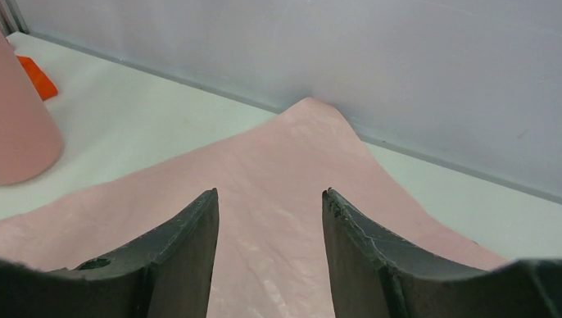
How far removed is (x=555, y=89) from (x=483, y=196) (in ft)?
0.59

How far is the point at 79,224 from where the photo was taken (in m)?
0.45

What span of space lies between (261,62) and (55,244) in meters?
0.41

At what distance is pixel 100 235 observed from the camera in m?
0.44

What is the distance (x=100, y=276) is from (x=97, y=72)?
2.303ft

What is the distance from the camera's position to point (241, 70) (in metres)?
0.64

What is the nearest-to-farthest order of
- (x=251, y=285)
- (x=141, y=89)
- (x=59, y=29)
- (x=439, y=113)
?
1. (x=251, y=285)
2. (x=439, y=113)
3. (x=141, y=89)
4. (x=59, y=29)

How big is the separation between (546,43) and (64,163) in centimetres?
67.5

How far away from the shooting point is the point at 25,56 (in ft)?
2.01

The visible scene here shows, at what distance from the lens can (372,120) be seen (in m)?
0.62

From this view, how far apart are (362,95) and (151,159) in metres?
0.35

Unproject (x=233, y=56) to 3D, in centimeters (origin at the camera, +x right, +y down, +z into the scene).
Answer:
(-8.3, -18.1, 62.1)

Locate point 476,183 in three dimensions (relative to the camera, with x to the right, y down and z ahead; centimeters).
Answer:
(31.8, 4.1, 58.1)

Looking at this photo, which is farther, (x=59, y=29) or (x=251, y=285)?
(x=59, y=29)

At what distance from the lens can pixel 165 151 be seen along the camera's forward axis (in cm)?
54.8

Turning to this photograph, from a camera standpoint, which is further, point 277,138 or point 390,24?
point 277,138

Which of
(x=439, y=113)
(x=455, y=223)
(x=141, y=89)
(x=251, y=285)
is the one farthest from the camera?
(x=141, y=89)

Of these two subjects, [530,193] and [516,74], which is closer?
[516,74]

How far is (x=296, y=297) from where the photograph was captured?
0.42m

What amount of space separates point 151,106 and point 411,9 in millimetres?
439

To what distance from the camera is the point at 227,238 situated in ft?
1.52

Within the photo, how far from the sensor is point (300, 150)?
1.902 ft

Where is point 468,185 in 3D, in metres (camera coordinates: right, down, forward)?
(0.303, 0.043, 0.577)
